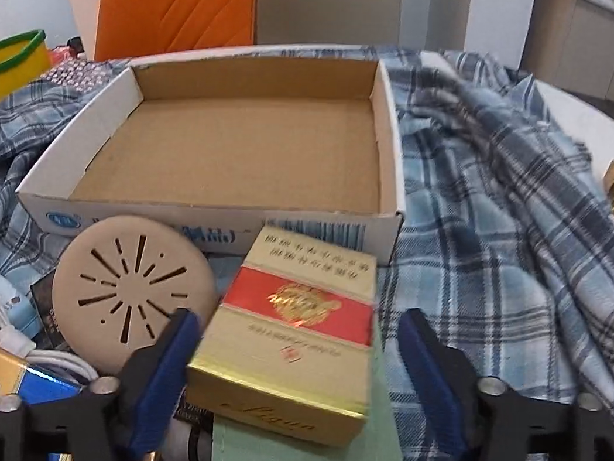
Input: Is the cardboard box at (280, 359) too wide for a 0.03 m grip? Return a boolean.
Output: True
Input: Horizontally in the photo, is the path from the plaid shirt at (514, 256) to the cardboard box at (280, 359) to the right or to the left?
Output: left
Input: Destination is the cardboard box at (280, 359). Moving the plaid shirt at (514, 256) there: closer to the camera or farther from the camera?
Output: closer
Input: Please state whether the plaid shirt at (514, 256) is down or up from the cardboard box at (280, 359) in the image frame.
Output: up
